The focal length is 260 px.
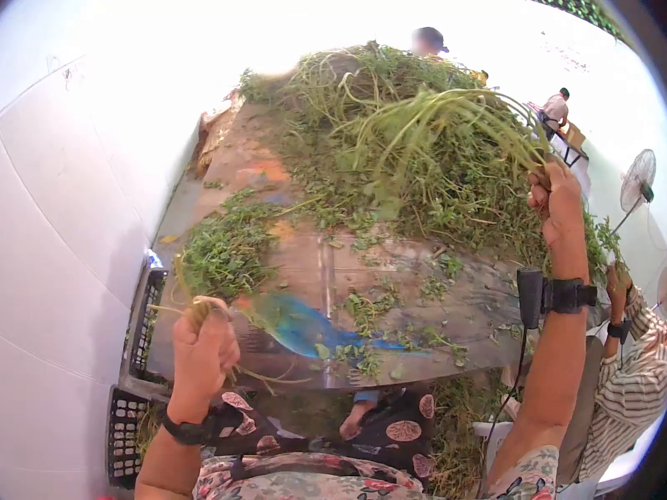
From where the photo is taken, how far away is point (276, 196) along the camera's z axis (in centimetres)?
43.8

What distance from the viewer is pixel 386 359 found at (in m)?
0.297

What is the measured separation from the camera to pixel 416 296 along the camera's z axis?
36.1cm

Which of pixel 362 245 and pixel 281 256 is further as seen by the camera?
pixel 362 245

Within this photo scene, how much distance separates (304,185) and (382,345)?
30.8 centimetres

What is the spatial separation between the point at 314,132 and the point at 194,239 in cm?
36.4

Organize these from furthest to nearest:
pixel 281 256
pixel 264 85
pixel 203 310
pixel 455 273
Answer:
pixel 264 85 → pixel 455 273 → pixel 281 256 → pixel 203 310

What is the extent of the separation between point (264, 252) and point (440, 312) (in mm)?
273

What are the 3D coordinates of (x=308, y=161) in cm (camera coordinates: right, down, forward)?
(-4.8, -18.0, 50.0)

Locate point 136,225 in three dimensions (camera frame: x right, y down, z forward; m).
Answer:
(-0.975, -0.135, 1.000)

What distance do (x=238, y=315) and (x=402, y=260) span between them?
10.08 inches

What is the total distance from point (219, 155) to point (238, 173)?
0.100m

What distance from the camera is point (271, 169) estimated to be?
484mm

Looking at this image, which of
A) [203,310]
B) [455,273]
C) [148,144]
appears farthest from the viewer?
[148,144]

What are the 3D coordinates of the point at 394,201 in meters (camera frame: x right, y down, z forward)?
(0.113, -0.088, 0.455)

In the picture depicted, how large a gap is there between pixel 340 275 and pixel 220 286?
0.167 metres

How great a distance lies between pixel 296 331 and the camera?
0.994ft

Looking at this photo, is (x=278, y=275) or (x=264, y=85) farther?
(x=264, y=85)

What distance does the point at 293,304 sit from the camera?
32.4 centimetres

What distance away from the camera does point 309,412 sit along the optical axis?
2.742 ft

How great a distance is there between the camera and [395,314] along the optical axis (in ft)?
1.103

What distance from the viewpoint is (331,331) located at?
31.0 centimetres
